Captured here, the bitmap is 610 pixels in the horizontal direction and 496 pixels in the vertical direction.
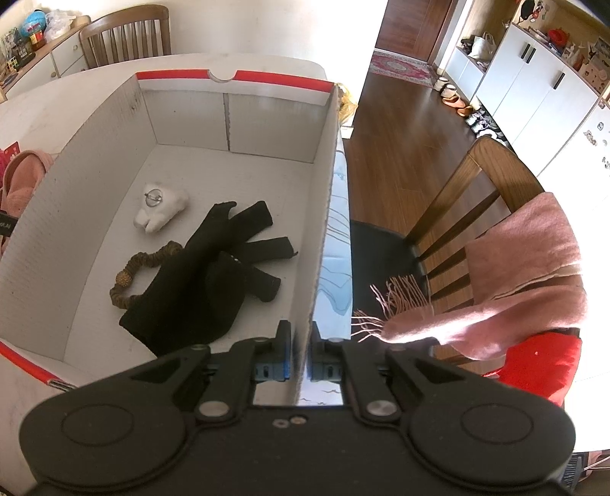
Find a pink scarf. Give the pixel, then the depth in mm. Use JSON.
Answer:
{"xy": [525, 275], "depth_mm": 321}

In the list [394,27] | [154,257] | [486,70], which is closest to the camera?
[154,257]

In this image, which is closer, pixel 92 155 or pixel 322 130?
pixel 92 155

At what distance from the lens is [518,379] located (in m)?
0.257

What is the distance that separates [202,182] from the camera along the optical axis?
0.282 m

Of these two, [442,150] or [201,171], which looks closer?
[201,171]

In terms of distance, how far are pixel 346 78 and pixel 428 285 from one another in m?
1.032

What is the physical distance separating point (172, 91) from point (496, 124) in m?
2.364

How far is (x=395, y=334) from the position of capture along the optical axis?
0.531 metres

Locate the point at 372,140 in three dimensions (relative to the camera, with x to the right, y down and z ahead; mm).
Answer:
(418, -698, 1488)

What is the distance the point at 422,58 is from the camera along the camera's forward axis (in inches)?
86.30

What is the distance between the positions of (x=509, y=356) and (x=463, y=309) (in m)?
0.136

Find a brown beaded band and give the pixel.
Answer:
[152,263]

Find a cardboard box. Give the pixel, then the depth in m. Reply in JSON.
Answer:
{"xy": [190, 126], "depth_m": 0.277}

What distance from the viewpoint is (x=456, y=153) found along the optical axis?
1.572 metres

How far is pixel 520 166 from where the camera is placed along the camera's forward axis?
0.350m

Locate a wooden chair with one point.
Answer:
(469, 198)

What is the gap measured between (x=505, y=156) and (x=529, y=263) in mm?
192

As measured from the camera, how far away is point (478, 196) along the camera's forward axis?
1402 millimetres

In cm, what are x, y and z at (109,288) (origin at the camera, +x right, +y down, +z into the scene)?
(-17.5, 2.4, 21.8)

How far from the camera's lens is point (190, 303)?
0.201 metres

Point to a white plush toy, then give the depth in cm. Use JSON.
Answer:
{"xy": [160, 210], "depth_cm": 23.8}
